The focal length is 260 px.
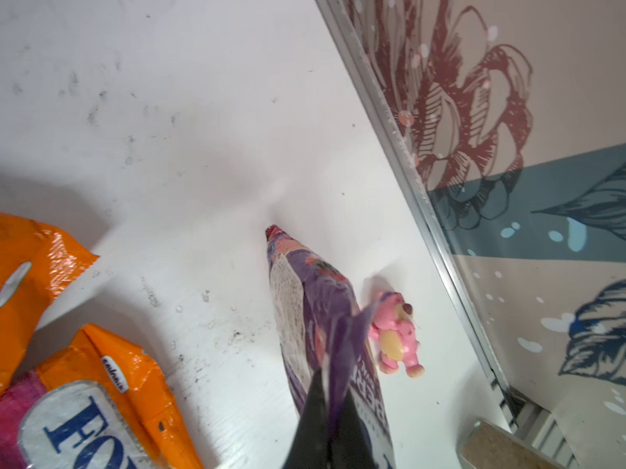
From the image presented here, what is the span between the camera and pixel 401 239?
25.1 cm

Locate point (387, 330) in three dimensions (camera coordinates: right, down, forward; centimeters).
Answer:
(6.3, 7.4, 21.5)

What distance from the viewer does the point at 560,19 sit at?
0.150m

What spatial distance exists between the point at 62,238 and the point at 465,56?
29.7 cm

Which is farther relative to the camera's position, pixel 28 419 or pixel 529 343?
pixel 529 343

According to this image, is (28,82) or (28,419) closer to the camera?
(28,419)

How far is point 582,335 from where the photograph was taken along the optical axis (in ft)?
0.766

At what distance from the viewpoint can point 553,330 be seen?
10.14 inches

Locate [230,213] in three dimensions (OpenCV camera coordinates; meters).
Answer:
(-0.060, -0.015, 0.198)

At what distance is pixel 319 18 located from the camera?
9.14 inches

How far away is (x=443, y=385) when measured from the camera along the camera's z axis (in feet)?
0.852

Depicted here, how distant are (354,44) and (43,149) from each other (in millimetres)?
293

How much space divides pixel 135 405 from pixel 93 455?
0.023 meters

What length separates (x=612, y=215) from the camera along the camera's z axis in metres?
0.172

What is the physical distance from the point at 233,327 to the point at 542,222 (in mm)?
267

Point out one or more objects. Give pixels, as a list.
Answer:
- purple packet [312,309]

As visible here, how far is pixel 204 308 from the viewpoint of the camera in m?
0.188

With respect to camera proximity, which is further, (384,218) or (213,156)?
(384,218)
